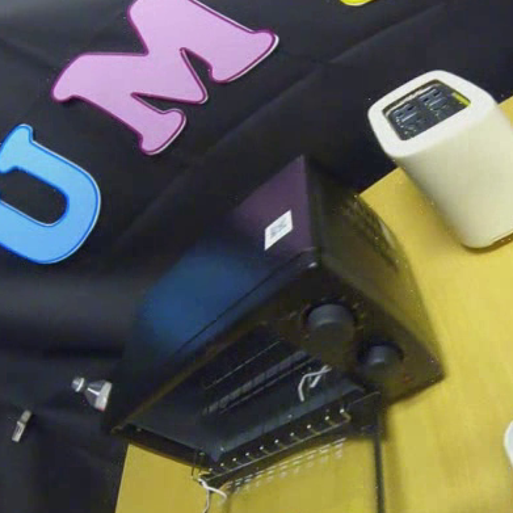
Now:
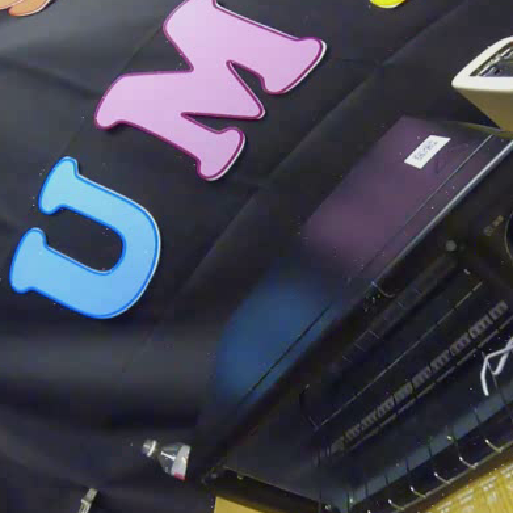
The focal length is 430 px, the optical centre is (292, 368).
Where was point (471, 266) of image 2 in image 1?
[279, 333]
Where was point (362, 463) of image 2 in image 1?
[231, 423]
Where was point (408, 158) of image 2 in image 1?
[266, 229]
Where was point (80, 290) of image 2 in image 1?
[26, 239]
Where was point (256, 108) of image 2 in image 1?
[200, 93]
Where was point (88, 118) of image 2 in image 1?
[46, 90]
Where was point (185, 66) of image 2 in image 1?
[141, 49]
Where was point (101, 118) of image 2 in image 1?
[57, 92]
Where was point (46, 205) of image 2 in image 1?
[1, 165]
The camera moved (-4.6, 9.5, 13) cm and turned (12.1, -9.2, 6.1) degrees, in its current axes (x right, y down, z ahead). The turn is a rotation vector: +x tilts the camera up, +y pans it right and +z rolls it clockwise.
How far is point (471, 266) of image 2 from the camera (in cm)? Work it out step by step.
Same point in image 1: (279, 333)
Lens distortion: too large to triangulate
Depth by eye ≈ 19.4 cm
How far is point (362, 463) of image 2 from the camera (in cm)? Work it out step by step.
Same point in image 1: (231, 423)
Lens distortion: too large to triangulate
Depth by eye ≈ 39.0 cm
